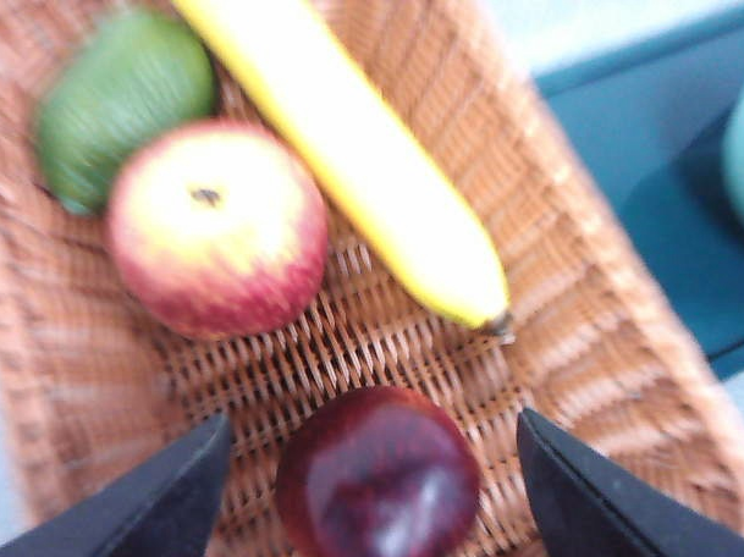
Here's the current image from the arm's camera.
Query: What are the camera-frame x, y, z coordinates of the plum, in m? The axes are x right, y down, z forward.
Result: (0.001, 0.050, 0.149)
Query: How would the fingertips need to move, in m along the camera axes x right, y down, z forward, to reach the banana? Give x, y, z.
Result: (-0.011, -0.082, 0.080)
